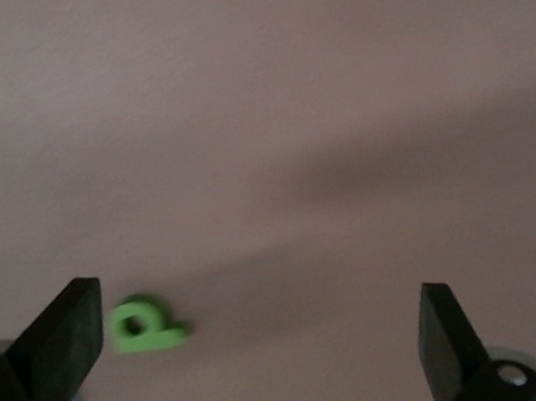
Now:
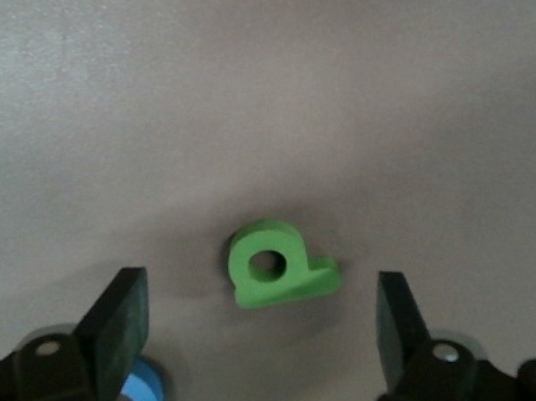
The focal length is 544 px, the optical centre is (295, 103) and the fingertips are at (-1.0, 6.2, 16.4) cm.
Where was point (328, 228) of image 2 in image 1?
[189, 299]
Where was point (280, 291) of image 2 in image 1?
[140, 344]
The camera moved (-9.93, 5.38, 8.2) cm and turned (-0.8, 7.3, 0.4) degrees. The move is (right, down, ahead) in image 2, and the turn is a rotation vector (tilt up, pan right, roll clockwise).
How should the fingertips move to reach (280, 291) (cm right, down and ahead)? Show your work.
Same point in image 1: (140, 344)
Lens distortion: small
Without the rotation = (140, 344) rotated by (0.8, -7.3, -0.4) degrees = (65, 347)
Shift in x = 65 - 280 = -215 px
Pixels from centre = 65 - 295 = -230 px
Depth = (focal length * move right - pixels from centre * move ahead) / shift = (544 * (-9.93) - (-230) * 8.2) / (-215) = (-5401.92 - (-1886)) / (-215) = -3515.92 / (-215) = 16.4 cm
Right of the camera = (x - centre x) * depth / focal length = (280 - 295) * 16.4 / 544 = -0.5 cm
Down from the camera = (y - centre y) * depth / focal length = (291 - 103) * 16.4 / 544 = 5.7 cm
Offset = (right, down, depth) - fingertips = (-0.5, 5.7, 16.4) - (-1.0, 6.2, 16.4) = (0.5, -0.5, 0.0) cm
If I closed now, would that point be between the fingertips? yes
